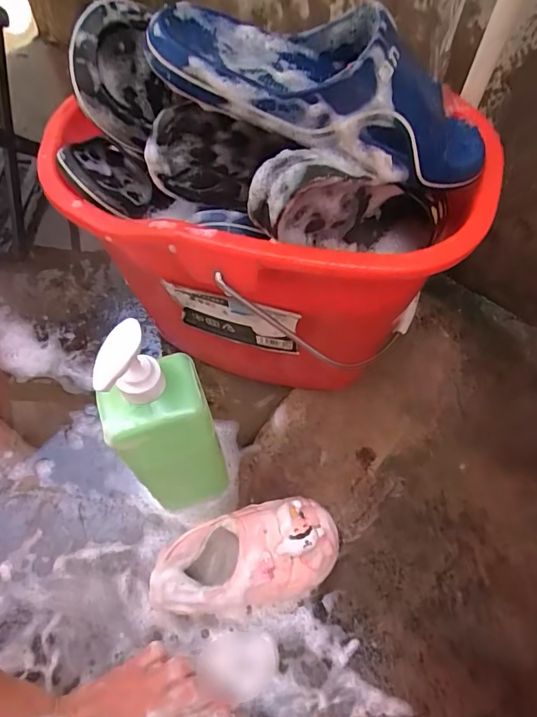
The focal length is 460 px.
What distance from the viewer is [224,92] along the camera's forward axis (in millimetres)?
324

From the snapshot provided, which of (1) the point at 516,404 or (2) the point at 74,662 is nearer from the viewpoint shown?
(2) the point at 74,662

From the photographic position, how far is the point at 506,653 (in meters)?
0.46

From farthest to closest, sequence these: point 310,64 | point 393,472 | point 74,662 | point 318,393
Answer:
point 318,393 > point 393,472 > point 74,662 > point 310,64

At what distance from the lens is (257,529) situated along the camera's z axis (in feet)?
1.50

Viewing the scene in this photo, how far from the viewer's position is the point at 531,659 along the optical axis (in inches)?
17.96

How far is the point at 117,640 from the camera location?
0.47 meters

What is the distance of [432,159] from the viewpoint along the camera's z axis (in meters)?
0.34

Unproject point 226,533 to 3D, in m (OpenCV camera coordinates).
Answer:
(-0.046, 0.193, 0.507)

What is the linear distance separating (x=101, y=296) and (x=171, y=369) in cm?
36.6

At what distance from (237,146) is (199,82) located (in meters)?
0.08

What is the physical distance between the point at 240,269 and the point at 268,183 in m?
0.07

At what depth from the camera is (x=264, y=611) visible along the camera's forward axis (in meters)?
0.48

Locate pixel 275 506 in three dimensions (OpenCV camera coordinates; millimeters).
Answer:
(7, 153, 473)

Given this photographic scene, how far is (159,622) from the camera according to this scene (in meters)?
0.48

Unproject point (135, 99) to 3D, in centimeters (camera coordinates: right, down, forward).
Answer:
(-11.3, -22.2, 40.9)

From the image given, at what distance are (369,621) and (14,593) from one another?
37.2cm

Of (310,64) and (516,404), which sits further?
(516,404)

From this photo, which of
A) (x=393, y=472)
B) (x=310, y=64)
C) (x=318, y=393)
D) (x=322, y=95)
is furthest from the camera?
(x=318, y=393)

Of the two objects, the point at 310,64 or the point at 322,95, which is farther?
the point at 310,64

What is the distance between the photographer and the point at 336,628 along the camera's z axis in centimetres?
47.2

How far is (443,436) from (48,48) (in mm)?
1109

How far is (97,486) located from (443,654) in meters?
0.42
